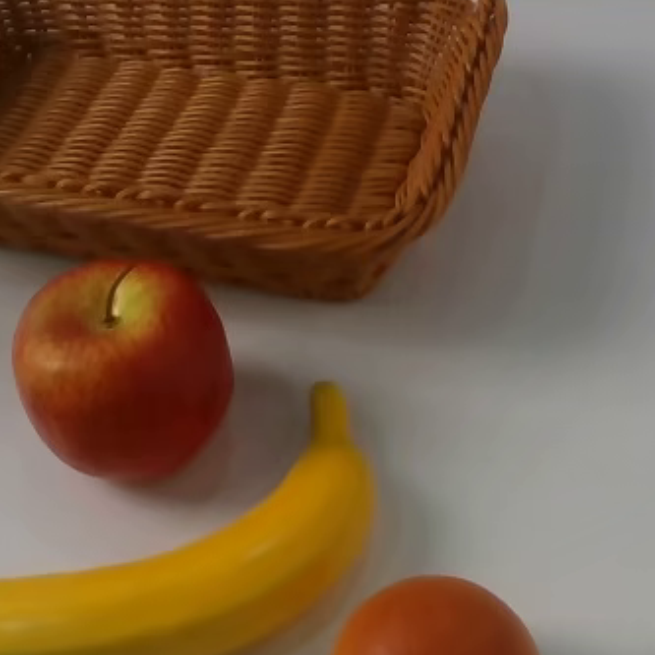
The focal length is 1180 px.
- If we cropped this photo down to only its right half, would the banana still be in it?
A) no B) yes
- A)
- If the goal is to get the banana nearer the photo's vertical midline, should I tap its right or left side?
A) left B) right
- A)
